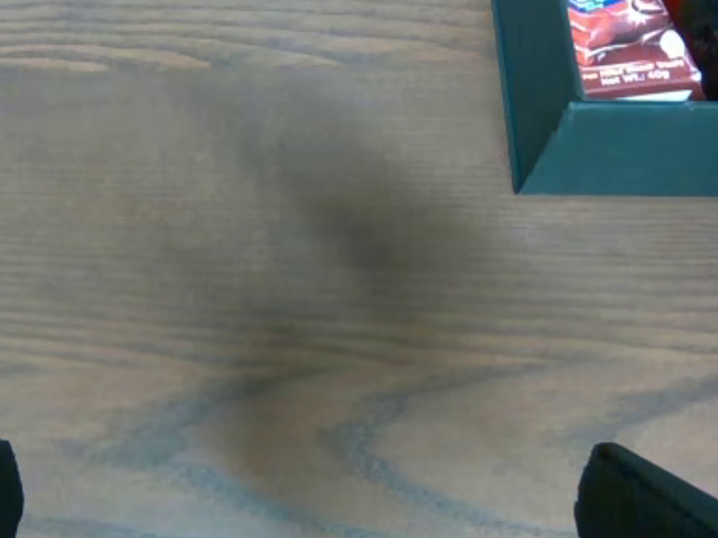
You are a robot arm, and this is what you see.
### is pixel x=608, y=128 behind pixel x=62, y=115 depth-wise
No

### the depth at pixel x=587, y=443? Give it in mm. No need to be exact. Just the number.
285

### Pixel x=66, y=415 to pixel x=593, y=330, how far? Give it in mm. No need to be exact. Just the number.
254

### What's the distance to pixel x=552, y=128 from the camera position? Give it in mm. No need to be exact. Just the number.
281

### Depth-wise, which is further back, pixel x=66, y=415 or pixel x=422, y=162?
pixel x=422, y=162

